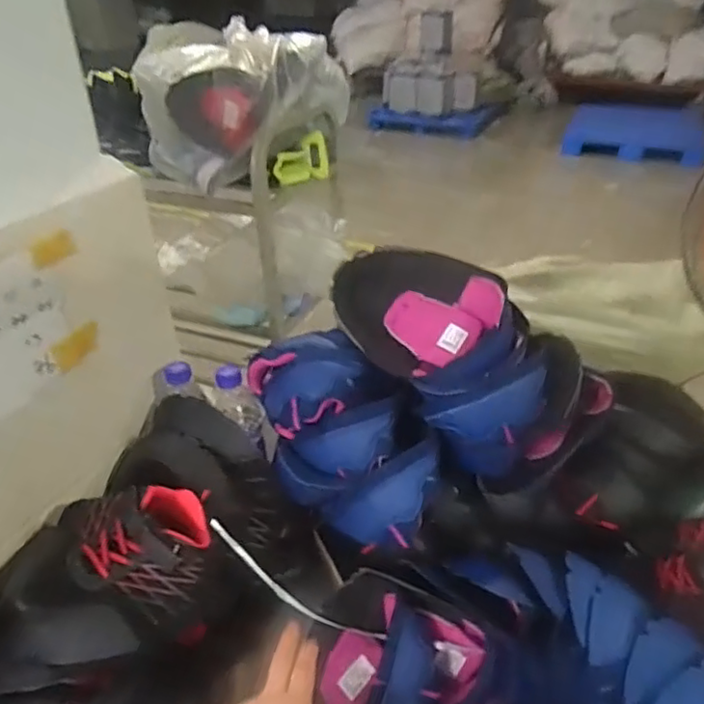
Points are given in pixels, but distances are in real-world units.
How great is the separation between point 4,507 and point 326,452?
327 millimetres

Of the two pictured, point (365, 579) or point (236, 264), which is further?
point (236, 264)

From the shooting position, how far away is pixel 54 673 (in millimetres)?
543

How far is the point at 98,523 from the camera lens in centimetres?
62.5

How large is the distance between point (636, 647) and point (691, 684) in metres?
0.050

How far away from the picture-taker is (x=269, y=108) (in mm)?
979

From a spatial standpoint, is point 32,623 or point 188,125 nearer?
point 32,623

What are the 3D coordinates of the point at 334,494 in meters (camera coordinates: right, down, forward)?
(-0.020, 0.162, 0.714)

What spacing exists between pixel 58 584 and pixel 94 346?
24.4 centimetres

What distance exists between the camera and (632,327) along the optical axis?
1741 mm

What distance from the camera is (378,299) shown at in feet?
2.446

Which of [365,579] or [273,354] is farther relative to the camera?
[273,354]

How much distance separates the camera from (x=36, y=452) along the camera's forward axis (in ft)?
2.141

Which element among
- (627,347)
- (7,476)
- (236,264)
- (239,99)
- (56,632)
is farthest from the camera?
(627,347)

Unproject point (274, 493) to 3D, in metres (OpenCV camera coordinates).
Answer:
(-0.092, 0.168, 0.748)

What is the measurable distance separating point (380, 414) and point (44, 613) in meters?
0.374

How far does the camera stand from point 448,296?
2.471 feet

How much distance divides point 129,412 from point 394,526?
0.346 metres

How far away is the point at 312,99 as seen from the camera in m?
1.130

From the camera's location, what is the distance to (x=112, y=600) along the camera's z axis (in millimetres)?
567

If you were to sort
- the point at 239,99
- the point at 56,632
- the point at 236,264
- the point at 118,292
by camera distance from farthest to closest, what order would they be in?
the point at 236,264 > the point at 239,99 > the point at 118,292 > the point at 56,632

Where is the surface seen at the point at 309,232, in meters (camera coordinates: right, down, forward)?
(-0.078, -0.220, 1.176)

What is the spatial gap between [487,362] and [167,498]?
368 millimetres
